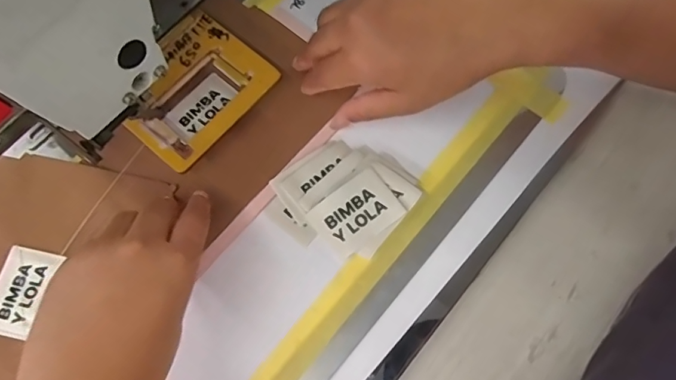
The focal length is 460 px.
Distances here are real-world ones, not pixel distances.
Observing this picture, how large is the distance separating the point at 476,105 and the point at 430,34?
3.87 inches

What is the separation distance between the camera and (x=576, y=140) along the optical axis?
356mm

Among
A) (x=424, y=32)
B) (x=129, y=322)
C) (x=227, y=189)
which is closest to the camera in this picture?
(x=129, y=322)

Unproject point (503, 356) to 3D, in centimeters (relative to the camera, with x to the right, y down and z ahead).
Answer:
(11.0, 11.1, 30.9)

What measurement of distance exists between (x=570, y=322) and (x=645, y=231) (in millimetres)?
89

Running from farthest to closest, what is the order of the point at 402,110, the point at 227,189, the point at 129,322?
the point at 227,189 → the point at 402,110 → the point at 129,322

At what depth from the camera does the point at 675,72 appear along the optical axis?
0.965 feet

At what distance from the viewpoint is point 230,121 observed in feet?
1.12

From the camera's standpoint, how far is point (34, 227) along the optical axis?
1.098ft

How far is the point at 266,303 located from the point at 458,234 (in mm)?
140

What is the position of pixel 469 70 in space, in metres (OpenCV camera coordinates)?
(0.079, -0.072, 0.281)

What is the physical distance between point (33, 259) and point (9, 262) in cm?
1.7

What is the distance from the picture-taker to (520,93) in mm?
347

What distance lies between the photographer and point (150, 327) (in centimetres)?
22.5

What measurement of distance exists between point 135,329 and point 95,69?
0.13 m

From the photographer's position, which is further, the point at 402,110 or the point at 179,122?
the point at 179,122

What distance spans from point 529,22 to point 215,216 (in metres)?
0.24

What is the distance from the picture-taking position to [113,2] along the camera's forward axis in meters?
0.22

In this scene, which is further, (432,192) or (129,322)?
(432,192)

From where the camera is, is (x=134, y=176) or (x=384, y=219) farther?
(x=134, y=176)

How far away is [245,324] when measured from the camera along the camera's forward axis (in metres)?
0.31

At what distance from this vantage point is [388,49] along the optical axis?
27.1 cm

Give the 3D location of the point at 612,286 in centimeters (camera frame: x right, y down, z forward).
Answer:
(19.0, 6.7, 32.1)
